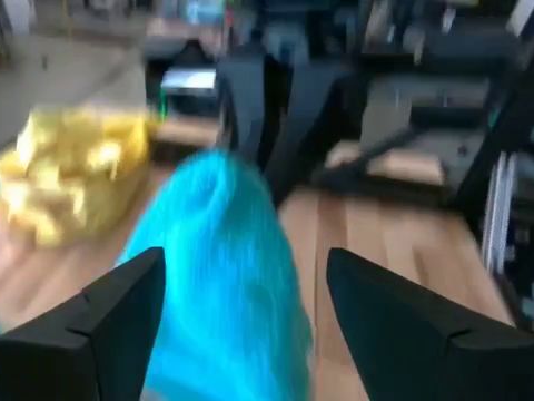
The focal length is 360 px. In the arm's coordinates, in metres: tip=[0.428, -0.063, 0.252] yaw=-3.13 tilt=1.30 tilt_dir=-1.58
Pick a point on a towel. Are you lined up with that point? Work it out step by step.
Towel: at (221, 262)
Where the gripper would land if it went straight down: (244, 319)
Error right in the picture ≈ -0.009 m
Error up in the picture ≈ 0.016 m
Picture right, in the arm's axes = (cos(yaw), sin(yaw)) = (cos(-3.13), sin(-3.13)) = (-1.000, -0.012)
Picture up, in the arm's axes = (-sin(yaw), cos(yaw)) = (0.012, -1.000)
Move = error right × picture right + error up × picture up = -0.009 × (-1.000, -0.012) + 0.016 × (0.012, -1.000) = (0.009, -0.016) m
Target = tip + move = (0.428, -0.063) + (0.009, -0.016) = (0.437, -0.079) m
Distance to move = √(0.009² + (-0.016)²) = 0.018 m
Lined up (within 0.02 m)? 0.018 < 0.02, so yes
